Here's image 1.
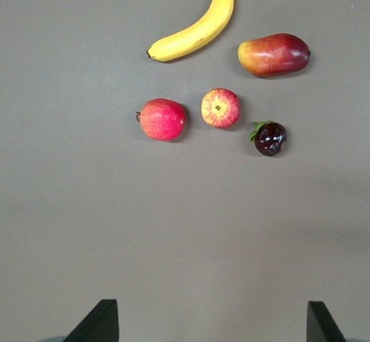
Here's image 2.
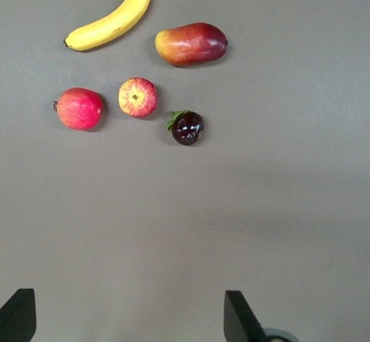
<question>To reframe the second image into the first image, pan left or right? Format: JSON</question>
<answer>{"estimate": "left"}</answer>
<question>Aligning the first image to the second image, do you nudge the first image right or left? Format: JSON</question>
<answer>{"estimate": "left"}</answer>
